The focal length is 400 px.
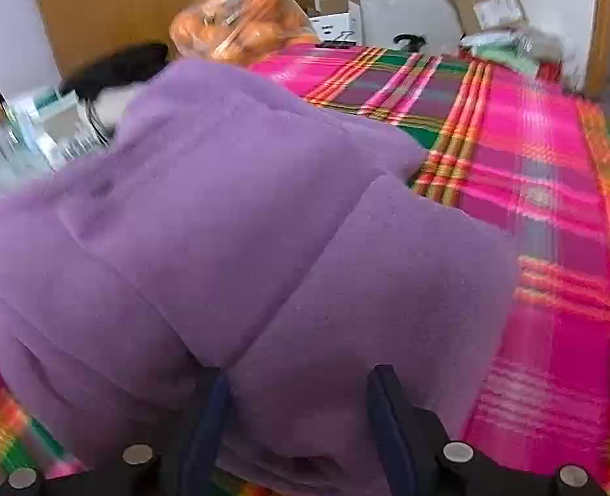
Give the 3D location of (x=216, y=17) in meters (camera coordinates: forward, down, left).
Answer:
(0.676, -0.453, 0.169)

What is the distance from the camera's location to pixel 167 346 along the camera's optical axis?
0.381 ft

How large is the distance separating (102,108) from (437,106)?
2.025ft

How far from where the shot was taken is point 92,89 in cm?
66.4

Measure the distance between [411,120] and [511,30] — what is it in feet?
2.928

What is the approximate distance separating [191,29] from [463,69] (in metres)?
0.554

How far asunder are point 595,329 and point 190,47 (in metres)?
0.798

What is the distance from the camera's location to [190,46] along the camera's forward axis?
0.707 meters

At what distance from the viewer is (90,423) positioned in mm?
107

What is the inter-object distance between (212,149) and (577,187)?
0.244 meters

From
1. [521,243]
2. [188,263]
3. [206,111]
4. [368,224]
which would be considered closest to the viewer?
[188,263]

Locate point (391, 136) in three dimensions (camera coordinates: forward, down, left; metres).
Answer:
(0.228, -0.067, -0.051)

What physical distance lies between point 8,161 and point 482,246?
933 millimetres

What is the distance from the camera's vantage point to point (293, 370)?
0.388 ft

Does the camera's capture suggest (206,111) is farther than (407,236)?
Yes

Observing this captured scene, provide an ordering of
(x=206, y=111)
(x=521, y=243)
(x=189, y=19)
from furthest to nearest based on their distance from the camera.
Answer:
1. (x=189, y=19)
2. (x=521, y=243)
3. (x=206, y=111)

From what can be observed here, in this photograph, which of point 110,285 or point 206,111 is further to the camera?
point 206,111

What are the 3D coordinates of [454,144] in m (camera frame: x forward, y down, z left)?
(0.283, -0.080, -0.113)

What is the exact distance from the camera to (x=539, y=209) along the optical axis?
0.220 metres

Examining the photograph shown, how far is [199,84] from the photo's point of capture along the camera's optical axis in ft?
0.625

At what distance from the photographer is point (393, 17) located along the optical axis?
1.185m

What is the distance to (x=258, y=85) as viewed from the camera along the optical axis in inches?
7.48

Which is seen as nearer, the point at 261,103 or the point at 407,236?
the point at 407,236
